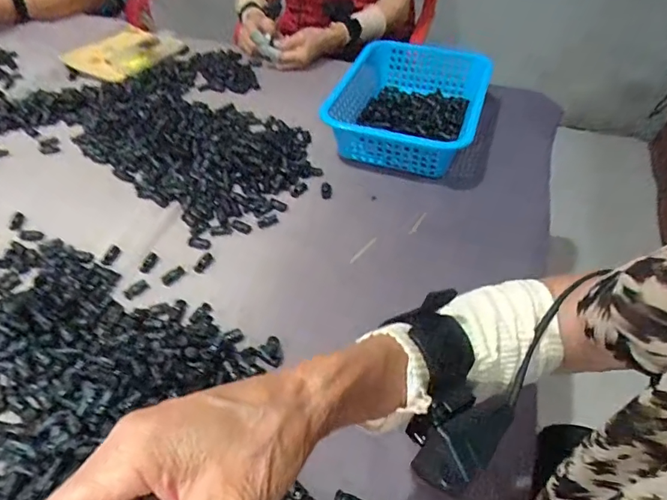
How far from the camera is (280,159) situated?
715 mm

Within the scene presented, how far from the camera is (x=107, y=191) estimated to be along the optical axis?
702mm

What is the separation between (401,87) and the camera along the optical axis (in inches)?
35.81

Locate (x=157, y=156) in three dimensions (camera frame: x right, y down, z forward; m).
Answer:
(-0.264, -0.141, 0.726)

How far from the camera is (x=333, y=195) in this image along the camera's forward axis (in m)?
0.687

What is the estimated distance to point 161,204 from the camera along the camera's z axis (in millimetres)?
666

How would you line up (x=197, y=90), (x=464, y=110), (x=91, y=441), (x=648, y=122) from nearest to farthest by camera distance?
(x=91, y=441) → (x=464, y=110) → (x=197, y=90) → (x=648, y=122)

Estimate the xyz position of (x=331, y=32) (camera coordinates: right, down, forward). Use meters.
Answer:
(-0.003, -0.439, 0.968)

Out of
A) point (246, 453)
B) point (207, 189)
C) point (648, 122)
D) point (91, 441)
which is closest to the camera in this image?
point (246, 453)

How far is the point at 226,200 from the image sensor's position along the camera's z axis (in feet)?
2.215

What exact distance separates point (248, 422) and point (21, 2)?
1.179m

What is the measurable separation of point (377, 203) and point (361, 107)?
20.7 centimetres

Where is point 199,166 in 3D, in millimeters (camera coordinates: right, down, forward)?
(-199, -124, 714)

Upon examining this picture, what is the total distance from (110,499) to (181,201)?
0.535m

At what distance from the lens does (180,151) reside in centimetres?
72.5

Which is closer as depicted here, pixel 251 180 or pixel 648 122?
pixel 251 180

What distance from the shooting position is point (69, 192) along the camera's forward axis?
70.1 centimetres

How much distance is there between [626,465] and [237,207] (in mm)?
521

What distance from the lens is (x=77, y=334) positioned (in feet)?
1.674

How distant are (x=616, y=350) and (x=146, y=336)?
0.417 m

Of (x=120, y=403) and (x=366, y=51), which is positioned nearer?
(x=120, y=403)

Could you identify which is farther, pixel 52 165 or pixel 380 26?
pixel 380 26

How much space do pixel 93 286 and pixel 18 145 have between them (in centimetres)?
37.3
